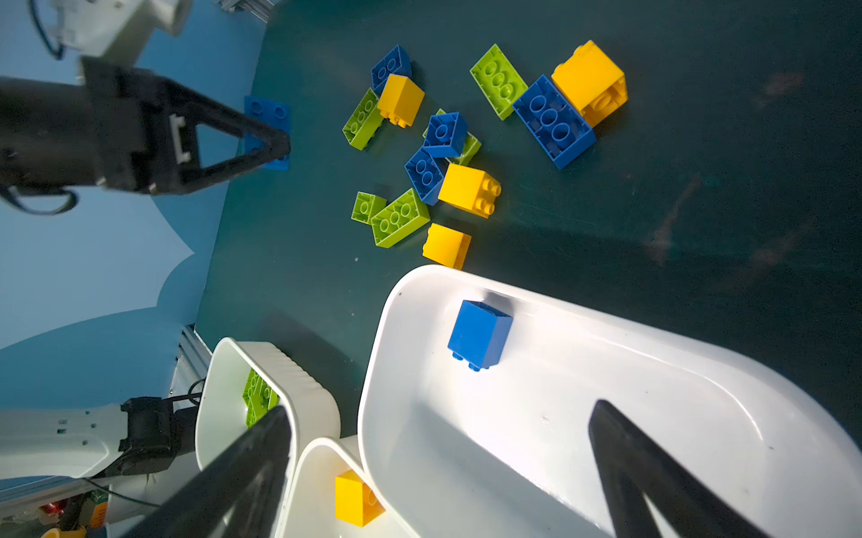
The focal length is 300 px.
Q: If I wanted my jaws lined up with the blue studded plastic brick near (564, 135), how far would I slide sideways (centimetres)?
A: Right 10.3 centimetres
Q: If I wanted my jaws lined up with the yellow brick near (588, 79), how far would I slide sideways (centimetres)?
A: Right 10.9 centimetres
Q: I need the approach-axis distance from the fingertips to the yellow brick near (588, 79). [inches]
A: 6.8 inches
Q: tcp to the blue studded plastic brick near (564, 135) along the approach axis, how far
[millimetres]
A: 183 millimetres
